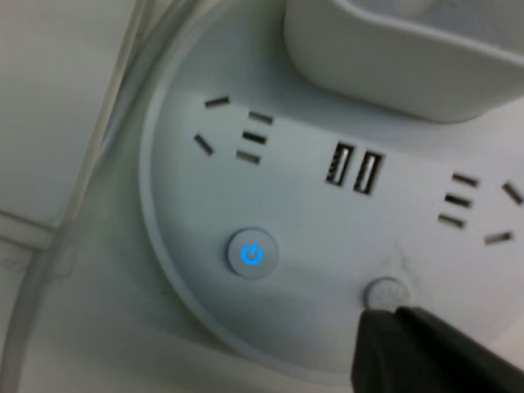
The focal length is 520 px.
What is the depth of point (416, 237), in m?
0.15
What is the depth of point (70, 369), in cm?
19.3
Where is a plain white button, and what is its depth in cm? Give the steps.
Pixel: (386, 293)
Endpoints: (363, 294), (410, 294)
Span in the image = 410 - 363 = 47 px
True span ≈ 1.4 cm
Depth = focal length * true span / span in the image = 520 * 1.4 / 47 = 15.5 cm
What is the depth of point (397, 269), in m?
0.16
